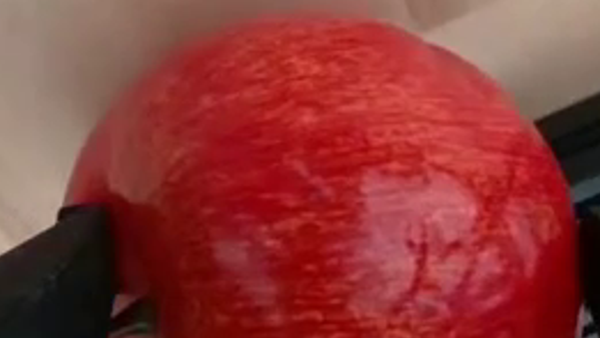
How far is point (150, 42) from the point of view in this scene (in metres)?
0.128

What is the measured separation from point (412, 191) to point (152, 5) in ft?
0.195

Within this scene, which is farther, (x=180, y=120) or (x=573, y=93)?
(x=573, y=93)

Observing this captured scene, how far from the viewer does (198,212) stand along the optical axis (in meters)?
0.091

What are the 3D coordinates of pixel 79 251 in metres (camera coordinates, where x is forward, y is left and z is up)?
(0.090, 0.027, -0.010)

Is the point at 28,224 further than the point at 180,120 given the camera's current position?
Yes

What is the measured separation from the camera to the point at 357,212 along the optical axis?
0.088 metres

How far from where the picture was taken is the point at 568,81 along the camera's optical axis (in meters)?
0.166

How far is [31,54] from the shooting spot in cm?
12.3

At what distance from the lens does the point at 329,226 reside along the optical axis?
8.8 cm

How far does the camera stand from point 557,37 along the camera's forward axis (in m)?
0.155

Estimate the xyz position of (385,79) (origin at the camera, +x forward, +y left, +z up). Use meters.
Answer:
(0.095, -0.011, 0.012)

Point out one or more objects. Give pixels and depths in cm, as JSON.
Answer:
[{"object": "red apple", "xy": [329, 260], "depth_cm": 8.7}]

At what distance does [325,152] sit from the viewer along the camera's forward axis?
0.089 metres

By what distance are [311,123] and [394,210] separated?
0.014 metres

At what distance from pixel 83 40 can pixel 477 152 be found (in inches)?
2.73
